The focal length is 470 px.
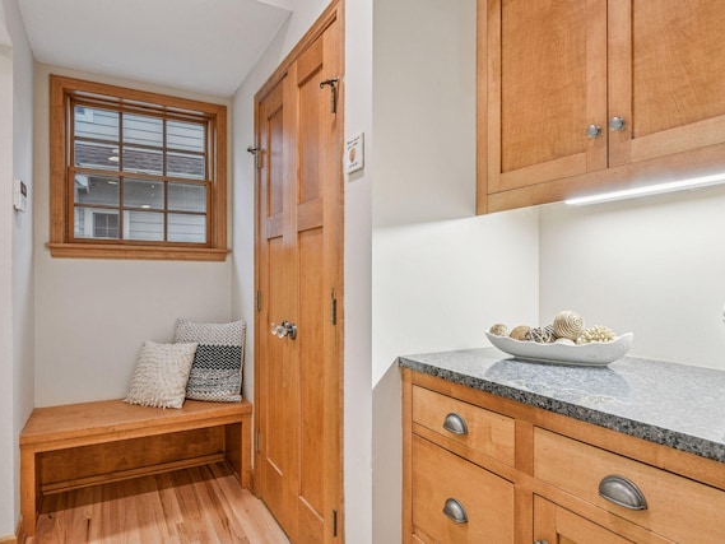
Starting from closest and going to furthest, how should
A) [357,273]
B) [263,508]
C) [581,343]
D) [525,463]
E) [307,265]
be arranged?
[525,463]
[581,343]
[357,273]
[307,265]
[263,508]

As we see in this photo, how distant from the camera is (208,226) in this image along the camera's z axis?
320 cm

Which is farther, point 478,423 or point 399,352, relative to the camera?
point 399,352

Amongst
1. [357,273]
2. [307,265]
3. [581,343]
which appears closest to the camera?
[581,343]

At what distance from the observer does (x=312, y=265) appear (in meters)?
1.90

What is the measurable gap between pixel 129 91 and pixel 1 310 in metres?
1.55

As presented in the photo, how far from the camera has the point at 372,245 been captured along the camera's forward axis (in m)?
1.42

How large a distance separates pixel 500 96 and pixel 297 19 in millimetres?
1106

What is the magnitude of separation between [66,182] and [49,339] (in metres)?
0.93

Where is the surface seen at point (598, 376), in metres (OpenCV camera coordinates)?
(0.58, 0.26, 1.17)

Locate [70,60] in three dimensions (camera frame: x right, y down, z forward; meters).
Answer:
(-1.63, -1.18, 2.62)

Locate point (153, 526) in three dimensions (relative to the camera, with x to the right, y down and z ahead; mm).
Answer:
(-1013, 1236, 2275)

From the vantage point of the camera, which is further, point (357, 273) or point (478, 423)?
point (357, 273)

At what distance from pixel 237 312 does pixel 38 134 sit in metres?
1.51

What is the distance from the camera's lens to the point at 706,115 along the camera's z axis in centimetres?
101

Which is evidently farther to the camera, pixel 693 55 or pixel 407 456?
pixel 407 456

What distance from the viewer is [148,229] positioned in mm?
3030

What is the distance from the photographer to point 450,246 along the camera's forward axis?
1.55 m

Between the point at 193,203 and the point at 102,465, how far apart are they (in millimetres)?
1699

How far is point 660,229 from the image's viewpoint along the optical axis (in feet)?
4.50

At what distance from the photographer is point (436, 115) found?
151cm

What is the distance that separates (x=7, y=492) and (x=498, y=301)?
222 centimetres

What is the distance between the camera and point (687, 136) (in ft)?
3.41
